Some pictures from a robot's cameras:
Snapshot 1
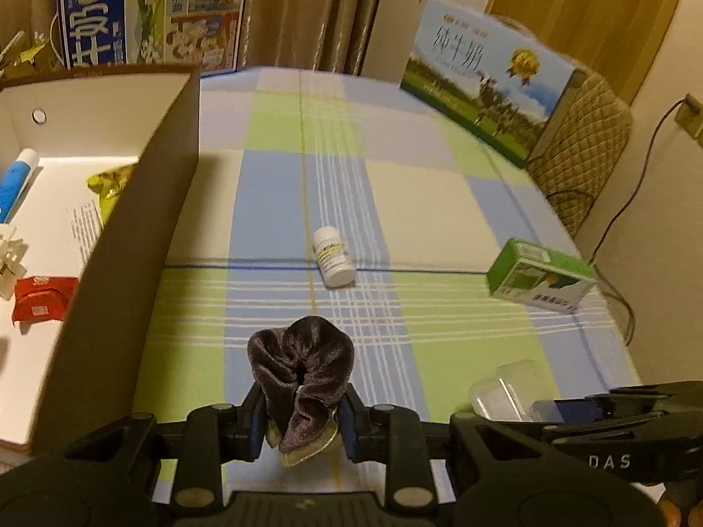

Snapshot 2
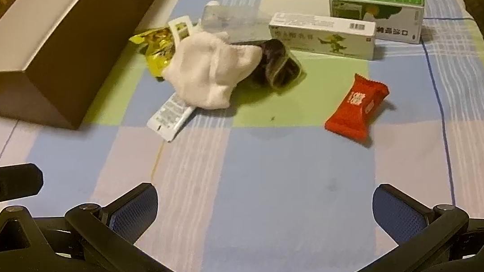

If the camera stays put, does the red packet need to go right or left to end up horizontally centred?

left

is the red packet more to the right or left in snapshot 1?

left

